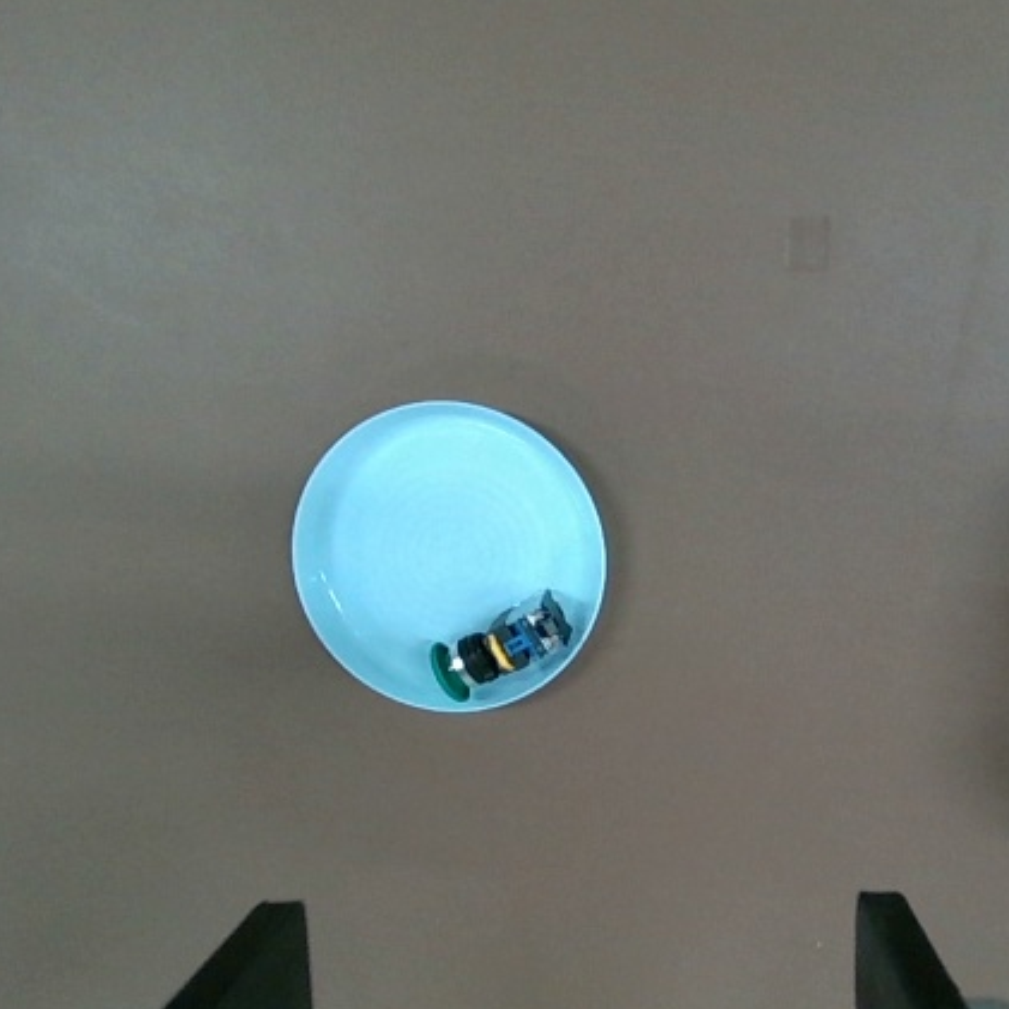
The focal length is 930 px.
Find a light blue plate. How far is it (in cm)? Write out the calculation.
Position in the image: (444, 511)
Endpoints: (293, 557), (605, 557)
Apparent size = 605 - 293 = 312 px
Real size ≈ 18.6 cm
Depth = focal length * real size / apparent size = 930 * 18.6 / 312 = 55.4 cm
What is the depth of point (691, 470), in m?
0.544
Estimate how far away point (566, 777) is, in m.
0.586
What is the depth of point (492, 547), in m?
0.557
